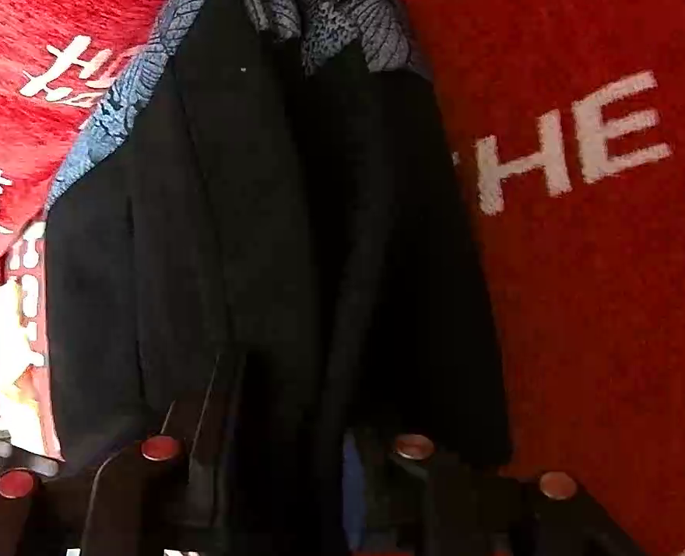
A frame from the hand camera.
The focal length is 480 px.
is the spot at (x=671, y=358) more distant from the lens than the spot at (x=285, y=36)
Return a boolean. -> false
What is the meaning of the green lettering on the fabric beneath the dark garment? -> The lettering is white, not green.
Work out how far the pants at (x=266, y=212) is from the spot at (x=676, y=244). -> 11.1 centimeters
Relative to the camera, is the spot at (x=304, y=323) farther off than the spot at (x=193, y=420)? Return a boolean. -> true
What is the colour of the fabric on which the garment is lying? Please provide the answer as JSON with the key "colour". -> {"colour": "red"}
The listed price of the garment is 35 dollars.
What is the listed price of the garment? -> The listed price of the garment is 35 dollars.
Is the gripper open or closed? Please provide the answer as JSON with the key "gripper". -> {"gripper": "open"}
